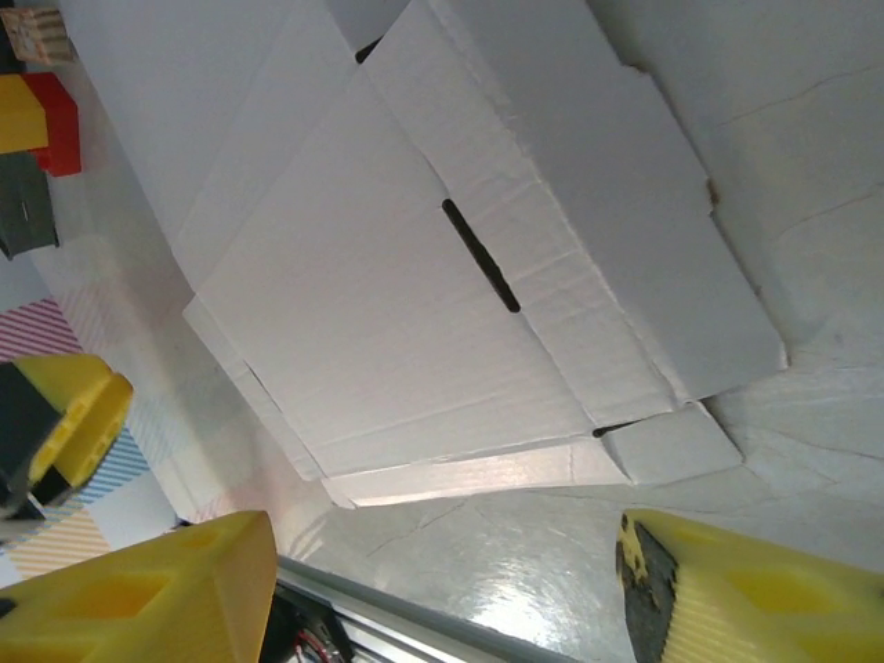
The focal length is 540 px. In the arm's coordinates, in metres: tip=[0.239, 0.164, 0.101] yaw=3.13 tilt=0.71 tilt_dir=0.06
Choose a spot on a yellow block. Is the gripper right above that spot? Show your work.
Yellow block: pixel (22, 116)
Going straight down, the gripper lands at: (652, 335)
Gap right in the picture ≈ -0.392 m
Gap up in the picture ≈ 0.036 m
Picture right, in the arm's axes = (cos(yaw), sin(yaw)) = (cos(3.13), sin(3.13)) = (-1.000, 0.012)
Picture up, in the arm's axes = (-sin(yaw), cos(yaw)) = (-0.012, -1.000)
Move = gap right × picture right + gap up × picture up = -0.392 × (-1.000, 0.012) + 0.036 × (-0.012, -1.000) = (0.392, -0.041) m
Goal = tip + move = (0.239, 0.164) + (0.392, -0.041) = (0.631, 0.123) m
Length of the move = √(0.392² + (-0.041)²) = 0.394 m
Lined up (within 0.02 m)? 0.394 ≥ 0.02, so no
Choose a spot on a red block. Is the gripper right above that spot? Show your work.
Red block: pixel (60, 158)
Going straight down, the gripper lands at: (652, 335)
Gap right in the picture ≈ -0.417 m
Gap up in the picture ≈ 0.006 m
Picture right, in the arm's axes = (cos(yaw), sin(yaw)) = (cos(3.13), sin(3.13)) = (-1.000, 0.012)
Picture up, in the arm's axes = (-sin(yaw), cos(yaw)) = (-0.012, -1.000)
Move = gap right × picture right + gap up × picture up = -0.417 × (-1.000, 0.012) + 0.006 × (-0.012, -1.000) = (0.417, -0.011) m
Goal = tip + move = (0.239, 0.164) + (0.417, -0.011) = (0.656, 0.153) m
Length of the move = √(0.417² + (-0.011)²) = 0.417 m
Lined up (within 0.02 m)? 0.417 ≥ 0.02, so no
